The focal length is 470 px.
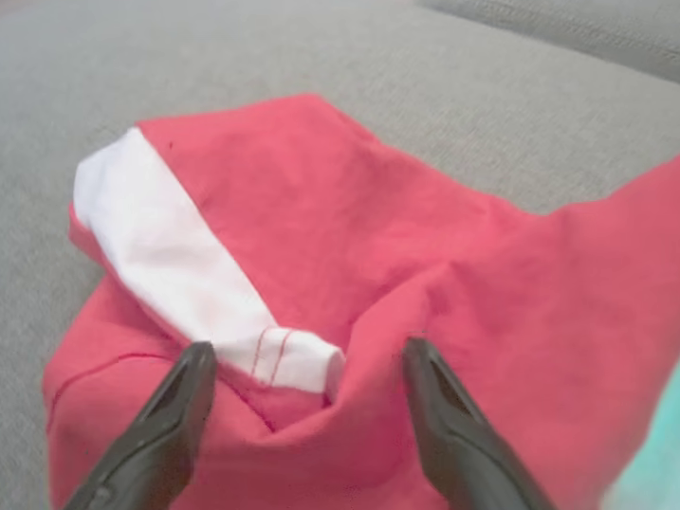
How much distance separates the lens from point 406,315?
0.374ft

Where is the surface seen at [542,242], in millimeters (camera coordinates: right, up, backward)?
(47, 3, -114)

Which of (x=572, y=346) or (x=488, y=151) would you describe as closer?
(x=572, y=346)

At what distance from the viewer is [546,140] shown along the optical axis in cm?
26.0

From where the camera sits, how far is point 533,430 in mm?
97

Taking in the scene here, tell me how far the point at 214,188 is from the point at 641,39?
1.545 ft

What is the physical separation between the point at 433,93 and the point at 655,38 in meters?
0.30

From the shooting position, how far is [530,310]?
0.11 meters

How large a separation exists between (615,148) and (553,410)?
0.671ft

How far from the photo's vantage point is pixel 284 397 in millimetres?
101

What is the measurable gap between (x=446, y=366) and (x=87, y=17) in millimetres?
453

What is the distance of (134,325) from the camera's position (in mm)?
122

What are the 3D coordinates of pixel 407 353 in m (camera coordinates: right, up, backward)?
(0.015, -0.021, -0.101)

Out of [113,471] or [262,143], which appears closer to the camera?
[113,471]

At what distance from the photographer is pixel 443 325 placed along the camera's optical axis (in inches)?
4.74

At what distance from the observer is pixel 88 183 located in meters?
0.16

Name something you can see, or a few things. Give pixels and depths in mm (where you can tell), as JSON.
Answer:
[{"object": "red garment", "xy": [376, 318], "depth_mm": 115}, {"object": "white band", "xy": [205, 271]}]

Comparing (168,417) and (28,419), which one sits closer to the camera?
(168,417)
